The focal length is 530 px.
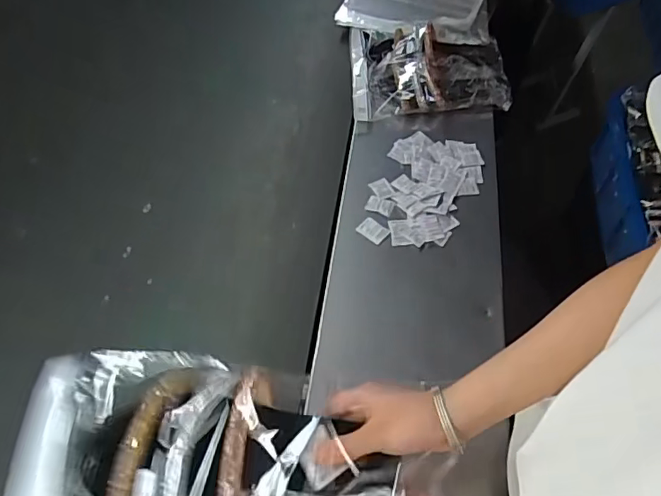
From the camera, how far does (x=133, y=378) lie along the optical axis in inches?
18.95

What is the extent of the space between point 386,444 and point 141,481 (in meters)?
0.174

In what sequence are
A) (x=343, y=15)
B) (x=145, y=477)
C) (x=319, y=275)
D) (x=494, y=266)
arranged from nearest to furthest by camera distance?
(x=145, y=477) → (x=494, y=266) → (x=319, y=275) → (x=343, y=15)

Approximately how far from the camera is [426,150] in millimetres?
820

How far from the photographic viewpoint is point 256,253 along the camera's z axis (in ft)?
2.713

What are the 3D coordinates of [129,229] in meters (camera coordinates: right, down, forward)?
(-0.286, -0.029, 0.835)

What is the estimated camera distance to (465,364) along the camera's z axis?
0.673 metres

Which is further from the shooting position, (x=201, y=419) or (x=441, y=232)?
(x=441, y=232)

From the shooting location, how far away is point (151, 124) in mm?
1031

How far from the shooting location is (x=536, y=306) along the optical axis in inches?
54.64

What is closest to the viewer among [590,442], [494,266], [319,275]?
[590,442]

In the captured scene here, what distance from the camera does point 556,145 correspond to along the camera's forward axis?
5.982ft

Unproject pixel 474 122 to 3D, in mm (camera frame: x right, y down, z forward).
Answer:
(257, -223, 893)

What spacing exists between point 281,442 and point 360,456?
8.0cm

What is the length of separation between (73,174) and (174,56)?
0.356 meters

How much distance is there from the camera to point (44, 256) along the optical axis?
822 mm

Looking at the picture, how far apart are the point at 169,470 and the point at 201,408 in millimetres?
44

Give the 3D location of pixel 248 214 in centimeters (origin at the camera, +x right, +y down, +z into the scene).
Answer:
(-12.0, -5.4, 84.5)

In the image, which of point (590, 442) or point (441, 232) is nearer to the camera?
point (590, 442)

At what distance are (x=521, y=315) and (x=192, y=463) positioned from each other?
1.180 metres

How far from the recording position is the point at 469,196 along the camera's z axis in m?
0.778

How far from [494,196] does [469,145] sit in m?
0.102

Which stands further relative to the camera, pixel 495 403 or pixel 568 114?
pixel 568 114
